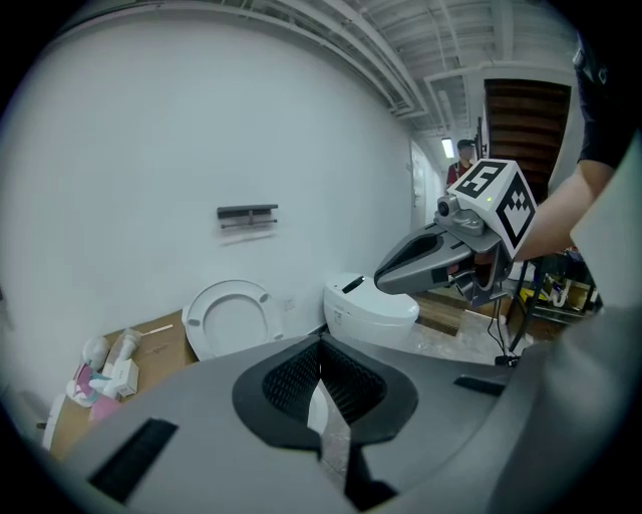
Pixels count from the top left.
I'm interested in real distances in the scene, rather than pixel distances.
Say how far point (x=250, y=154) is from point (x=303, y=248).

66.1 cm

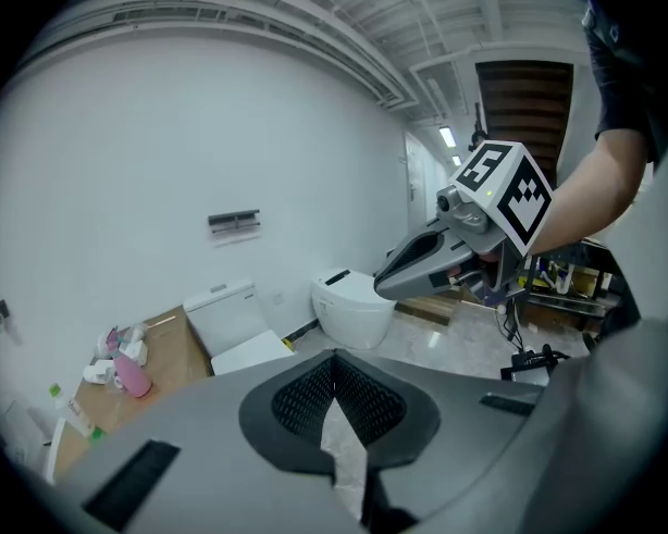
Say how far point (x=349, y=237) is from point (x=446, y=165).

469.5 cm

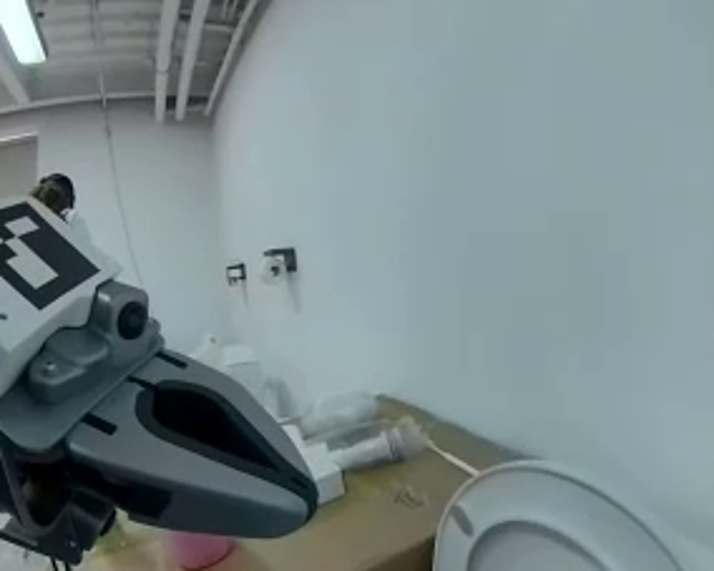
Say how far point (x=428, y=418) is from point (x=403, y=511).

35.4 cm

